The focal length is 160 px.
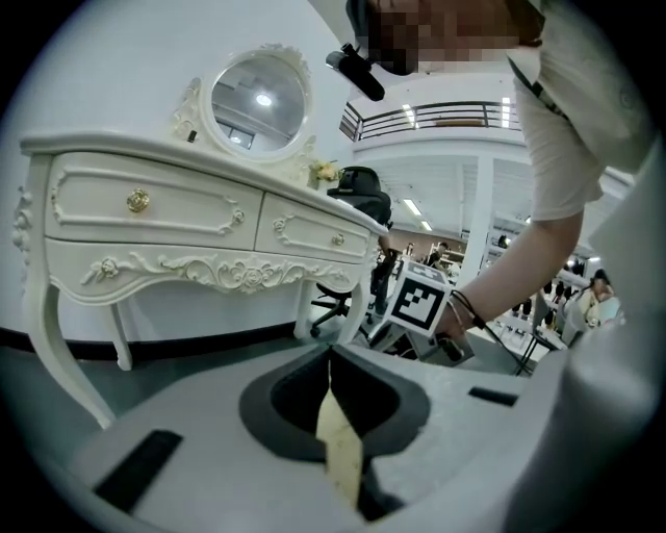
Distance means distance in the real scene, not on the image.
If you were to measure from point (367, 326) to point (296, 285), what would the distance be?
818 millimetres

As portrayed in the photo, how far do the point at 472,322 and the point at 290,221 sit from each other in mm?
374

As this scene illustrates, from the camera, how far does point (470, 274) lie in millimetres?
1604

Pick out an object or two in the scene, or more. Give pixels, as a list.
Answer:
- oval mirror [261,99]

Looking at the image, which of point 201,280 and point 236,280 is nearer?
point 201,280

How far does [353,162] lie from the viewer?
2973 mm

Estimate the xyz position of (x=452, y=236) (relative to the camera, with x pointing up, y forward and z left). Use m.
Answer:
(1.050, 4.658, -4.127)

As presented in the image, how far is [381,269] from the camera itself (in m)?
1.14

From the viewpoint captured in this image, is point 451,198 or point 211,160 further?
point 451,198

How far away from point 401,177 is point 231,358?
4.31 metres

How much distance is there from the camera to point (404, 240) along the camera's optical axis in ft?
18.54

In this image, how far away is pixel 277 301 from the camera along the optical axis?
854 mm

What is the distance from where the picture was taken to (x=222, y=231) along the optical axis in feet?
0.78

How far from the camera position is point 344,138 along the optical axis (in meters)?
2.70

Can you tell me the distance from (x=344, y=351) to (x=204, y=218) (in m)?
0.28

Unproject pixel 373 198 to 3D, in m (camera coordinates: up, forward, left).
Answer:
(0.379, 0.811, -0.218)

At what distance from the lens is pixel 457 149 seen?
1.61 meters

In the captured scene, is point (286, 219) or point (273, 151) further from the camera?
point (273, 151)
